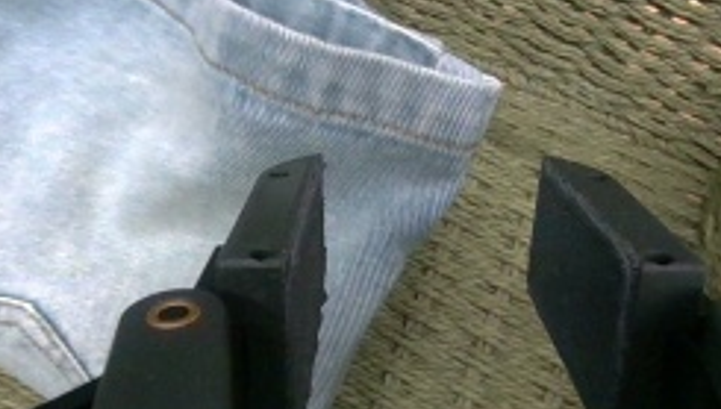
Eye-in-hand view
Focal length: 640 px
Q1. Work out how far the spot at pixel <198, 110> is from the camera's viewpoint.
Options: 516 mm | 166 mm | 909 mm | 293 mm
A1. 166 mm

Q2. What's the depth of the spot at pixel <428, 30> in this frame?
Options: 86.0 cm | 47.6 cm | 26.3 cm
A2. 26.3 cm

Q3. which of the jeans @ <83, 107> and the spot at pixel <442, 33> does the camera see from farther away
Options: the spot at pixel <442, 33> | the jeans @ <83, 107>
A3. the spot at pixel <442, 33>

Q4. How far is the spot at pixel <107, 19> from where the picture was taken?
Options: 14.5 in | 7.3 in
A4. 7.3 in

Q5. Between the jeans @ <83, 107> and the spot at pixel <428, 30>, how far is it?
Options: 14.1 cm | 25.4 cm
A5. 14.1 cm

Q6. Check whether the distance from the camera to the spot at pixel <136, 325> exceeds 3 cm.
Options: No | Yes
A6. Yes

